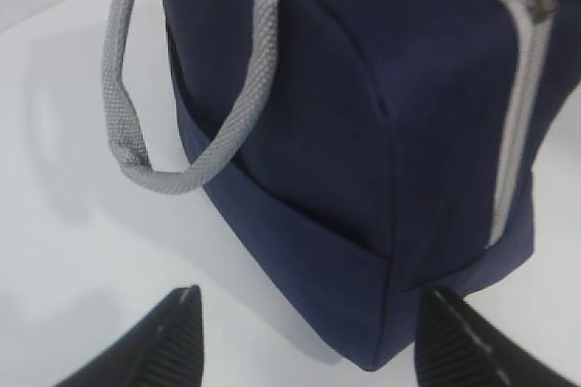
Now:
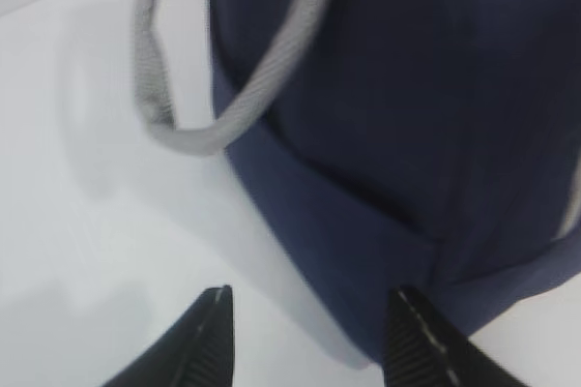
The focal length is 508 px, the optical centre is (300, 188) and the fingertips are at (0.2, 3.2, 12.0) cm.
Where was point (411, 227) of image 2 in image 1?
[365, 246]
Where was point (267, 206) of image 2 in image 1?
[239, 227]
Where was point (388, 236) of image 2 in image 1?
[347, 257]
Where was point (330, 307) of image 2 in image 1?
[301, 313]
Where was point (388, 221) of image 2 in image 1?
[346, 246]
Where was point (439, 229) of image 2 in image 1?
[387, 252]
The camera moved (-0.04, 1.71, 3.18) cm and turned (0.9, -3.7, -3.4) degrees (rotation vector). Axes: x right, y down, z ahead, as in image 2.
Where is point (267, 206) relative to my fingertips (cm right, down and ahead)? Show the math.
Match in image 1: (239, 227)
Lens distortion: small
Without the rotation = (239, 227) rotated by (-0.9, 3.7, 3.4) degrees = (270, 232)
Disparity in y = 232 - 206 = 26 px
Pixels from centre = 232 - 188 = 44 px
Depth = (focal length × move down - pixels from centre × move ahead) / disparity = (508 × 1.71 - 44 × 3.18) / 26 = (868.68 - 139.92) / 26 = 728.76 / 26 = 28.0 cm
Right of the camera = (x - centre x) × depth / focal length = (267 - 300) × 28.0 / 508 = -1.8 cm
Down from the camera = (y - centre y) × depth / focal length = (206 - 188) × 28.0 / 508 = 1.0 cm
From the fingertips = (right, down, depth) - fingertips = (-1.8, 1.0, 28.0) - (0.2, 3.2, 12.0) = (-2.0, -2.2, 16.0) cm
Between the fingers? no
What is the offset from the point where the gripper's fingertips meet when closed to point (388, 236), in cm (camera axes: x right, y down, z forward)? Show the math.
Match in image 1: (347, 257)
Lens distortion: small
Without the rotation = (347, 257) rotated by (-0.9, 3.7, 3.4) degrees = (376, 269)
Disparity in y = 269 - 236 = 33 px
Pixels from centre = 269 - 188 = 81 px
Depth = (focal length × move down - pixels from centre × move ahead) / disparity = (508 × 1.71 - 81 × 3.18) / 33 = (868.68 - 257.58) / 33 = 611.1 / 33 = 18.5 cm
Right of the camera = (x - centre x) × depth / focal length = (388 - 300) × 18.5 / 508 = 3.2 cm
Down from the camera = (y - centre y) × depth / focal length = (236 - 188) × 18.5 / 508 = 1.7 cm
From the fingertips = (right, down, depth) - fingertips = (3.2, 1.7, 18.5) - (0.2, 3.2, 12.0) = (3.0, -1.5, 6.5) cm
Between the fingers? no
